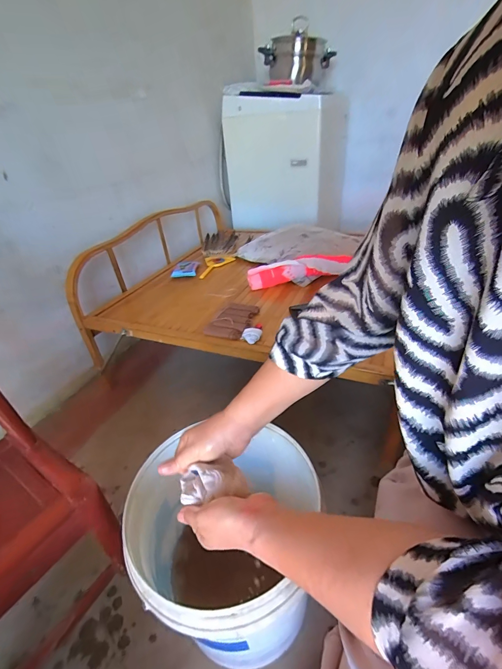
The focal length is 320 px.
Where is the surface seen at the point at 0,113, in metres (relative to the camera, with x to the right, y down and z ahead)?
(-0.659, -0.583, 0.840)

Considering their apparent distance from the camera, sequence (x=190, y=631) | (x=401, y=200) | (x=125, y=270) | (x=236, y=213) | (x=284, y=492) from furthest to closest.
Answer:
(x=236, y=213)
(x=125, y=270)
(x=284, y=492)
(x=190, y=631)
(x=401, y=200)

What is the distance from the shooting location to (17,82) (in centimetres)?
81.2

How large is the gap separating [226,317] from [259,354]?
177 millimetres

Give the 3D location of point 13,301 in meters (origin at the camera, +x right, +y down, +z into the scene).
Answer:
(-0.691, -0.097, 0.930)

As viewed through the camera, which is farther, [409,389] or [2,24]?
[2,24]

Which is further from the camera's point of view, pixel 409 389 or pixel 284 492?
pixel 284 492

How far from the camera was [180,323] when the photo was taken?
0.942m

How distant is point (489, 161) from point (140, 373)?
126.5 centimetres

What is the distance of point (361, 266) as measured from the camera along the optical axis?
12.43 inches

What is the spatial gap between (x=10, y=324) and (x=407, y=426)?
1.061 m

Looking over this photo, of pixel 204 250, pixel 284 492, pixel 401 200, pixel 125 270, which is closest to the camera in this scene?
pixel 401 200

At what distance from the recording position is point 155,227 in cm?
127.9

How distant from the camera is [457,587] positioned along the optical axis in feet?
0.597

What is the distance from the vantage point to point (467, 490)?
23.4cm

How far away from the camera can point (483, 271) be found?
18.9cm

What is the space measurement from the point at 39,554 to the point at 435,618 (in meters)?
0.547

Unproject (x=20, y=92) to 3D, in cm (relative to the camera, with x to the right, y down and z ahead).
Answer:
(-61.7, -64.9, 85.7)

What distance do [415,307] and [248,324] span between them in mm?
668

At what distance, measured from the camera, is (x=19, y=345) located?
94.8 cm

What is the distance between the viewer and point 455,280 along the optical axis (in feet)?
0.679

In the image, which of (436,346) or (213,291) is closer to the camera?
(436,346)

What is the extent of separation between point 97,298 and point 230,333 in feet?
2.042
